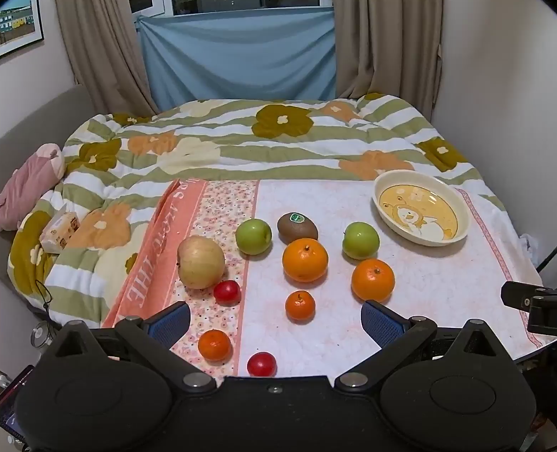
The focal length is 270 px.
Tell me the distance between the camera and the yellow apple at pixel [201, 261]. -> 322mm from the camera.
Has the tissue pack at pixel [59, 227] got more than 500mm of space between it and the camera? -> yes
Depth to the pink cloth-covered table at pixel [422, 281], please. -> 351mm from the camera.
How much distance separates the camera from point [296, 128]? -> Approximately 1019mm.
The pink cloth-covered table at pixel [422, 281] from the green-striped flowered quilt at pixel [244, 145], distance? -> Approximately 840mm.
